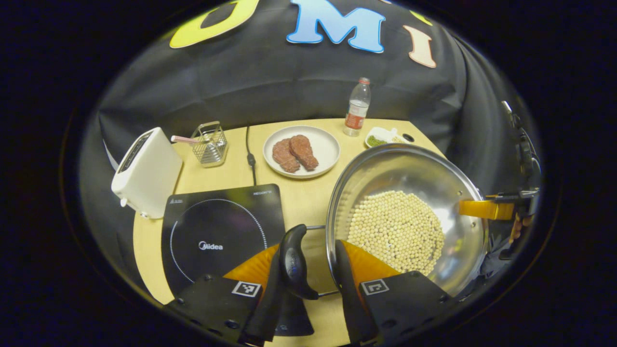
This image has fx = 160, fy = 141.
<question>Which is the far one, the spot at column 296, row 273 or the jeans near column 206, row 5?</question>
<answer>I can't find the jeans in this picture.</answer>
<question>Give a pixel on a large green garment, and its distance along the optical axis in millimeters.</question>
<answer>I don't see any large green garment in this image.</answer>
